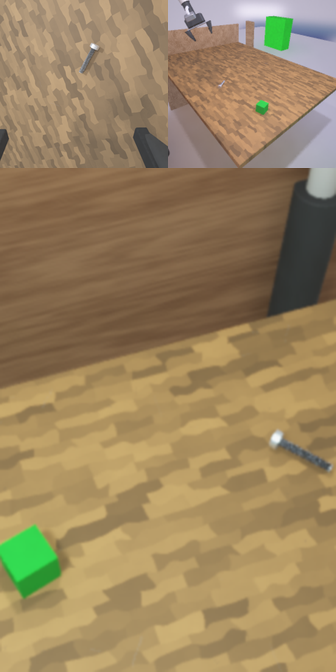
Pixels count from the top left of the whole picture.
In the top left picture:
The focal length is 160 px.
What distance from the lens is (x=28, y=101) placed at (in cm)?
50.5

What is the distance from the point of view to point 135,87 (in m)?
0.397

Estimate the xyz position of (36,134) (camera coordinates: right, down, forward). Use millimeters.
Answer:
(-159, 170, 522)

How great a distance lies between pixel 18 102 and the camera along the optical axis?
20.44 inches

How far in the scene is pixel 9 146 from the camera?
57.4 centimetres

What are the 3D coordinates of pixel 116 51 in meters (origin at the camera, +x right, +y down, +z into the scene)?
(0.076, -0.079, 0.394)

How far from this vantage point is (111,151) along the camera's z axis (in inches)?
17.68

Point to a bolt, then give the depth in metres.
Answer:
(89, 56), 0.400 metres

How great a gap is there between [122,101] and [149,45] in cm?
14.4

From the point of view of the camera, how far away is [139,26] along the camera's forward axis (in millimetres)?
369

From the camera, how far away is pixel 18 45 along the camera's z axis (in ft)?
1.558

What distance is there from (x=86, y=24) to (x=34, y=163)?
48.7cm

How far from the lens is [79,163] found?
19.28 inches

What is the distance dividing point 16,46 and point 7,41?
0.036 m
